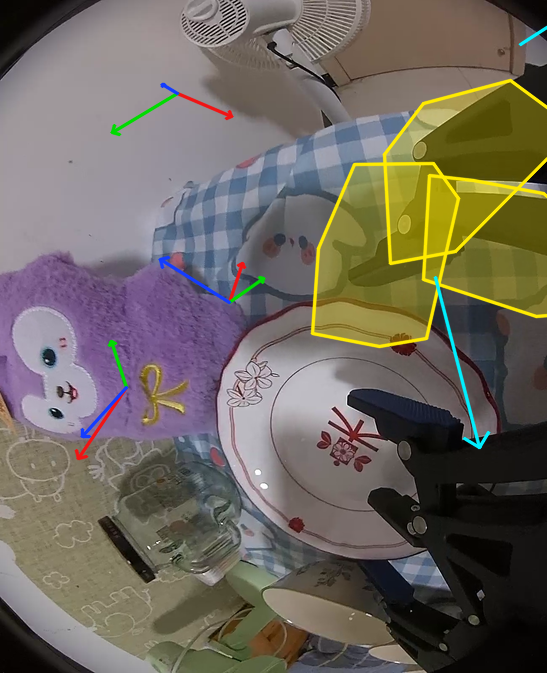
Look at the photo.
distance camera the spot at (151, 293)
about 0.136 meters
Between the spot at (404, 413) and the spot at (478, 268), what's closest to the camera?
the spot at (404, 413)
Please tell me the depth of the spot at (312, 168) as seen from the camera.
about 0.130 meters
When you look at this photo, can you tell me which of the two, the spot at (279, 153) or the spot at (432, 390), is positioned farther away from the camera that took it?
the spot at (279, 153)
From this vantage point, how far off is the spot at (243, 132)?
about 0.353 meters
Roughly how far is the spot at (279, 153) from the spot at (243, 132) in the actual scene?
about 0.328 meters
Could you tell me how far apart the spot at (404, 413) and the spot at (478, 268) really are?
about 0.086 meters
